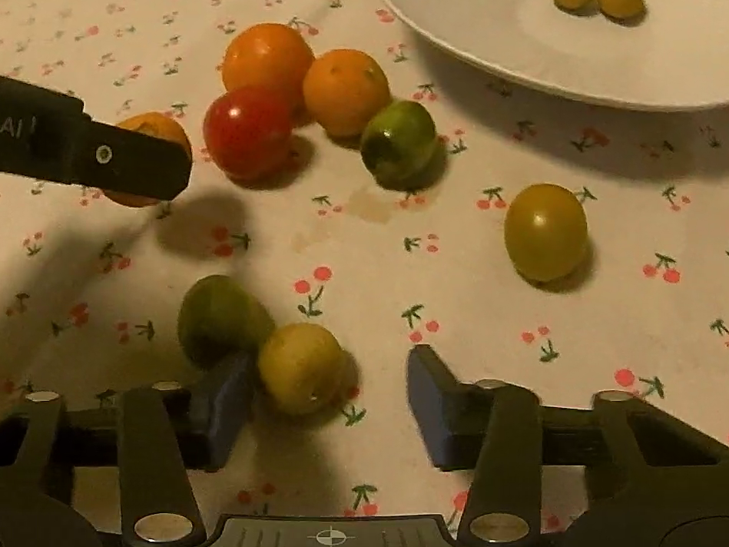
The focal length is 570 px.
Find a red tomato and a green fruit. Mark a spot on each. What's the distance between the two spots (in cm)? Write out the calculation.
Red tomato: pixel (248, 126), depth ~ 21.6 cm
Green fruit: pixel (223, 320), depth ~ 16.3 cm
Offset across the image ~ 6.5 cm
Depth offset = 21.6 - 16.3 = 5.3 cm
Straight-line distance = sqrt(offset across the image**2 + depth offset**2) = sqrt(6.5**2 + 5.3**2) = 8.4 cm
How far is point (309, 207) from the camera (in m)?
0.219
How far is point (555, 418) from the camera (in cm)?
8.7
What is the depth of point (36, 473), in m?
0.062
